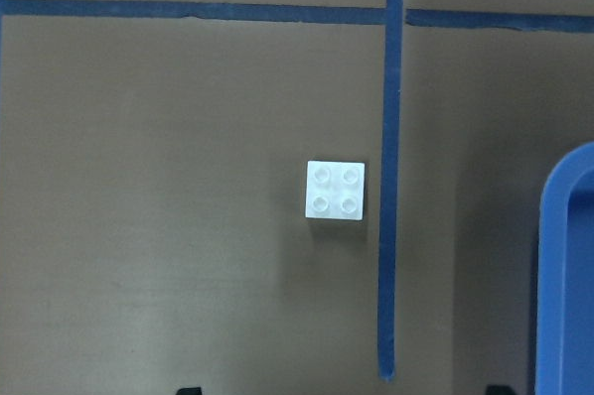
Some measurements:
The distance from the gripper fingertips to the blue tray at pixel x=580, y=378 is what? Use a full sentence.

Right now, the blue tray is 0.191 meters from the gripper tips.

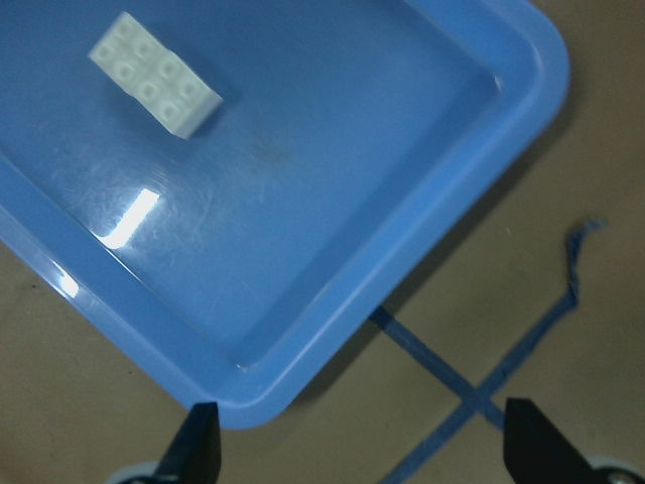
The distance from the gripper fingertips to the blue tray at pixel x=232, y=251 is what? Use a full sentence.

Right now, the blue tray is 0.140 meters from the gripper tips.

